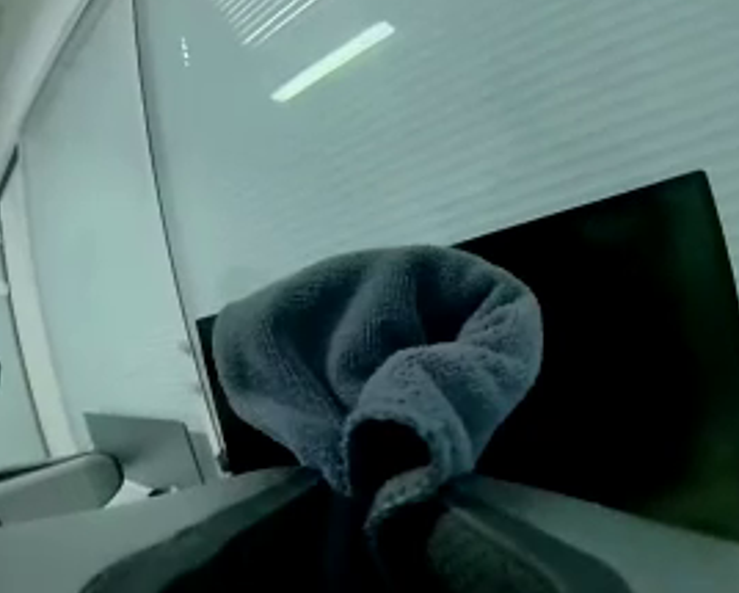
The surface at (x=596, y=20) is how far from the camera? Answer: Somewhere near 40.0 cm.
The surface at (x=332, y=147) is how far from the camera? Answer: Somewhere near 64.0 cm.
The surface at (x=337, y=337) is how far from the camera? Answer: Somewhere near 11.0 cm.
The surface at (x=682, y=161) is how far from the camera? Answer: Somewhere near 38.7 cm.
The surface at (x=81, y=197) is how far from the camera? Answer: Somewhere near 120.3 cm.
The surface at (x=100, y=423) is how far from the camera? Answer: Somewhere near 131.9 cm.
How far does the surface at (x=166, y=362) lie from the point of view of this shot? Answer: Roughly 101.8 cm.
